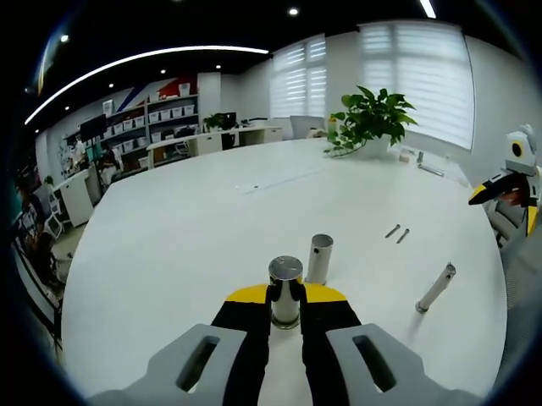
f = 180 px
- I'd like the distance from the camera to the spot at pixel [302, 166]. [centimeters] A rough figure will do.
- 59 cm
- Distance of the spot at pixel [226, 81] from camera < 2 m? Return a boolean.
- False
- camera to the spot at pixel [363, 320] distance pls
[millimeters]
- 137 mm
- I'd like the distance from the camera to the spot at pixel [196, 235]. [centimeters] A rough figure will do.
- 26 cm
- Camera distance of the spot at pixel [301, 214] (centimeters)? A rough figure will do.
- 32 cm
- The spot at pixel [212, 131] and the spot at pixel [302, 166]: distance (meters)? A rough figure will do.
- 2.89 m
